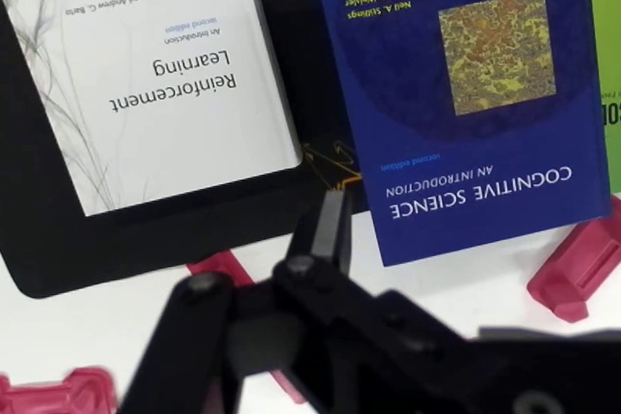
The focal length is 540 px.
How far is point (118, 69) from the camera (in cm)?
42.9
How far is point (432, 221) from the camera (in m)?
0.403
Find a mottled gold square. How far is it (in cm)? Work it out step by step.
Pixel: (496, 30)
Endpoints: (489, 0), (509, 104)
Apparent size = √((509 - 489)² + (104 - 0)²) = 106 px
Physical size ≈ 7.5 cm
Distance = focal length · physical size / apparent size = 540 · 7.5 / 106 = 38.2 cm
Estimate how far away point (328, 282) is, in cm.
10.6
